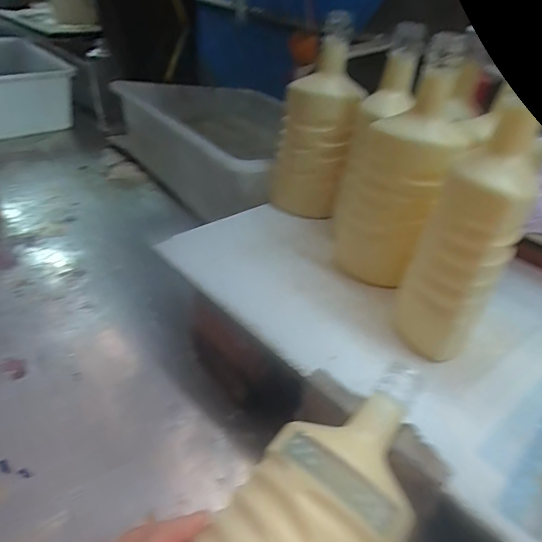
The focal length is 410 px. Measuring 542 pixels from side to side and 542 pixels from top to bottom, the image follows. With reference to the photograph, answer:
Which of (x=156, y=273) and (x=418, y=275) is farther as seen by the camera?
(x=156, y=273)

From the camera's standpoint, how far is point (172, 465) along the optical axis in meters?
0.417

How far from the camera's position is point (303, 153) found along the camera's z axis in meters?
0.553

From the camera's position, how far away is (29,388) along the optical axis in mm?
469

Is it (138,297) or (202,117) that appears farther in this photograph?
(202,117)

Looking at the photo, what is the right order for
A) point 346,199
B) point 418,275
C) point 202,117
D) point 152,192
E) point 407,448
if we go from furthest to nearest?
point 202,117 → point 152,192 → point 346,199 → point 418,275 → point 407,448

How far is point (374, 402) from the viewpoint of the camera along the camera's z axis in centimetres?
30.5

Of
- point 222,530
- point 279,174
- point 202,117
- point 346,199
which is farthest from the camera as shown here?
point 202,117

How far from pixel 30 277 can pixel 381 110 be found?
530 millimetres

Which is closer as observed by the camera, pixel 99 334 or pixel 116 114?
pixel 99 334

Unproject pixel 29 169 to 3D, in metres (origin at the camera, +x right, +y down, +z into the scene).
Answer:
(-0.476, -0.201, 0.816)

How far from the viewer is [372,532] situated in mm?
243

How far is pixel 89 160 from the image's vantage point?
0.869 metres

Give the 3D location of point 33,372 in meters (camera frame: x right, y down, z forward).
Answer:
(-0.278, 0.119, 0.485)

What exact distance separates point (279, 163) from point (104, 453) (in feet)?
1.347

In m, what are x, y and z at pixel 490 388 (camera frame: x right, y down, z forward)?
(0.200, 0.107, 0.376)

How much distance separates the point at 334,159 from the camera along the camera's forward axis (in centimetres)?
54.5

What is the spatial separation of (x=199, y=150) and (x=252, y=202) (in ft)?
0.388

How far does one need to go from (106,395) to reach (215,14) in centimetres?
85.0

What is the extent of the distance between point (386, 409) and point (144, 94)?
747 mm

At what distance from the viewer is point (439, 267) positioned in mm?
367

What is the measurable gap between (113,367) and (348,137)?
40.8 cm

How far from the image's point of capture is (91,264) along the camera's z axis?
0.649m
